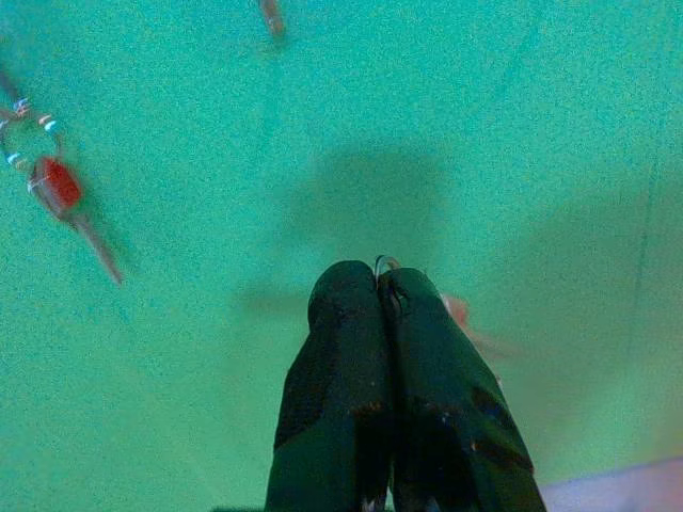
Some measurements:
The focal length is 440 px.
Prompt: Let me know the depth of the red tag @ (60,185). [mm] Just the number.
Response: 168

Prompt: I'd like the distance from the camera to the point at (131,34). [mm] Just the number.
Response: 144

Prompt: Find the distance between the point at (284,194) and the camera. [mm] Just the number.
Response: 176

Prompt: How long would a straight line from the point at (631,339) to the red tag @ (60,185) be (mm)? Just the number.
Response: 280

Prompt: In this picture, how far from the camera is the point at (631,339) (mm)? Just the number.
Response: 231

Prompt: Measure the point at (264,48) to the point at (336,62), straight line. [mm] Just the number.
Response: 25

